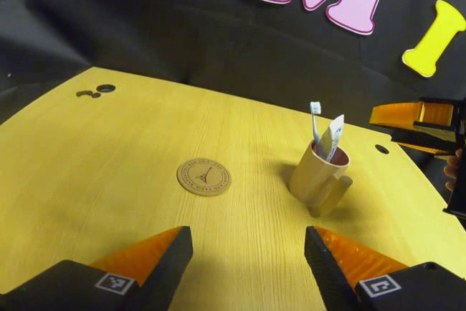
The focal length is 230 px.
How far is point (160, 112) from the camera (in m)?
0.480
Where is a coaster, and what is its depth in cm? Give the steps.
Location: (203, 175)
Opposite edges: (177, 177), (230, 177)
Size in the image = 230 - 177 = 53 px
Actual size ≈ 8.6 cm
Depth = focal length · actual size / size in the image = 230 · 8.6 / 53 = 37.3 cm
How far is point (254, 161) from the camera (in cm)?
42.8
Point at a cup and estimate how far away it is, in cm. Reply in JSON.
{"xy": [317, 184], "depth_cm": 34.6}
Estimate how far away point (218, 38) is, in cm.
54.7
